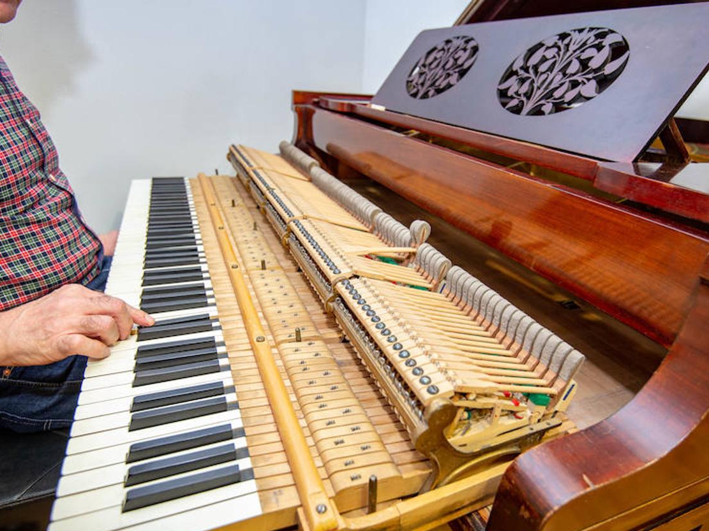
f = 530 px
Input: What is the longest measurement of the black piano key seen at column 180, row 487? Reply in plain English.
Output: Roughly 0.088 metres.
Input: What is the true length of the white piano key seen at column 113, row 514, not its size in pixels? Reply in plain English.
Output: 0.147 metres or so.
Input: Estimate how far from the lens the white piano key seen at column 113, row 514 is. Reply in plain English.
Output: Approximately 0.370 metres.
